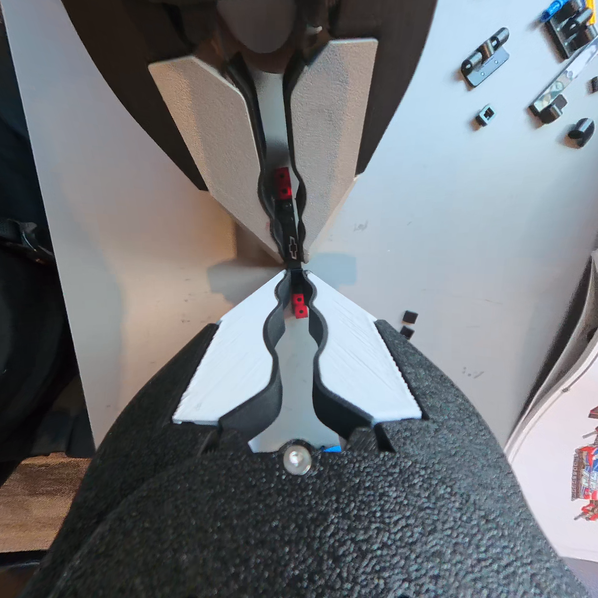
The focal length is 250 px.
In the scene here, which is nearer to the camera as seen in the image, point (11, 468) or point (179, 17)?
point (179, 17)

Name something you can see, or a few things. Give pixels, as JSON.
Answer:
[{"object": "strip", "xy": [292, 246]}]

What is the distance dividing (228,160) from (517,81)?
0.586ft

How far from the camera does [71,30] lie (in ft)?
0.409

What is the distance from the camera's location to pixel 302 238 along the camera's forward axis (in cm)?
12.6

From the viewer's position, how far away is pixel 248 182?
0.100 m

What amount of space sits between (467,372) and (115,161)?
0.268 meters

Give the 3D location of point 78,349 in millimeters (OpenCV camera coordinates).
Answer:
(-142, 33, 162)

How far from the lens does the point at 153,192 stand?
144 millimetres

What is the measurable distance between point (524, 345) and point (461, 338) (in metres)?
0.051

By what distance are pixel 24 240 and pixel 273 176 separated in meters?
0.179

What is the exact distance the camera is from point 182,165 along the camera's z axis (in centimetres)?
9.3

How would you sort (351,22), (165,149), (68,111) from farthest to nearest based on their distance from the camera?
(68,111) > (165,149) > (351,22)

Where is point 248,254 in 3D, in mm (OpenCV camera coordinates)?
(-31, -28, 157)

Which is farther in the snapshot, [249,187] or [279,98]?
[279,98]

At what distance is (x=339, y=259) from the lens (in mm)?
162

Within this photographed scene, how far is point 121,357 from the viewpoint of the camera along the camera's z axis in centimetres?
16.5

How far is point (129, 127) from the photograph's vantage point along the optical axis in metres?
0.136
